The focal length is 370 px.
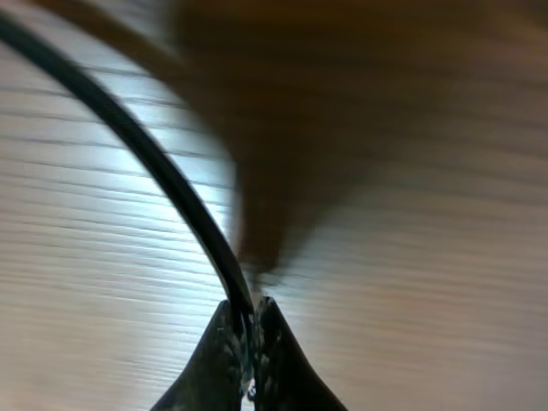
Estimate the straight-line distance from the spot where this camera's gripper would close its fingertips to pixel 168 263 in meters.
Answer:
0.027

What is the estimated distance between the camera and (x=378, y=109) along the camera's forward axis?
0.234ft

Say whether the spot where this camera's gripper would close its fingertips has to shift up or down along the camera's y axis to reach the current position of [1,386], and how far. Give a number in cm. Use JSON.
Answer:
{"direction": "down", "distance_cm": 4.3}

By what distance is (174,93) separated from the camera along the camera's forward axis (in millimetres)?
68

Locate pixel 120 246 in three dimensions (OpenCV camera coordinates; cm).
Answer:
(-4.0, 1.1, 9.4)

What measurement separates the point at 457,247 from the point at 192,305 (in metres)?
0.073

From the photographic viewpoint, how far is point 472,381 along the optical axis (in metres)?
0.135

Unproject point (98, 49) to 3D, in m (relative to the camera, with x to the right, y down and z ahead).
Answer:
(-0.031, -0.028, 0.063)

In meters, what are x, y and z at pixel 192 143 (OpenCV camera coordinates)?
(-0.017, -0.013, 0.075)

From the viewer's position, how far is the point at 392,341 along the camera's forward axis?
120 millimetres

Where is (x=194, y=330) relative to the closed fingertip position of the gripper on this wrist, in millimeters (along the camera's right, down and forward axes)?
(-16, 6, 23)

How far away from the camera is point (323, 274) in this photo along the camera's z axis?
10.1 cm

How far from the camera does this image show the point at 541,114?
0.238ft

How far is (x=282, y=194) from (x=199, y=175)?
1.9 centimetres

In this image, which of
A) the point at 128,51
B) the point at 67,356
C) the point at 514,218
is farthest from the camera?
the point at 67,356

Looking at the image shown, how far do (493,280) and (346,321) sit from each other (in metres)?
0.040

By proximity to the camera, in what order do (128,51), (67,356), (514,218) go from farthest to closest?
1. (67,356)
2. (514,218)
3. (128,51)

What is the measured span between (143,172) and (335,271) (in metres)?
0.055

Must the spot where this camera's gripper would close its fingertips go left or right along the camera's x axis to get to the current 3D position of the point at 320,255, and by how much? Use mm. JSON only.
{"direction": "right", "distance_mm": 21}

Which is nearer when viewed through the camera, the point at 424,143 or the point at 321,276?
the point at 424,143

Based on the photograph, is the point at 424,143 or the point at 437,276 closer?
the point at 424,143

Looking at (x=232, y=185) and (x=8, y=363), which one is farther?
(x=8, y=363)

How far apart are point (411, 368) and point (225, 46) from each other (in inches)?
4.71

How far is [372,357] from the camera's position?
12.6 centimetres

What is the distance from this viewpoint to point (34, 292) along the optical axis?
0.348 feet

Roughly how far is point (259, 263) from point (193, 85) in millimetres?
49

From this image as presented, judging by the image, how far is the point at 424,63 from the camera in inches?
2.61
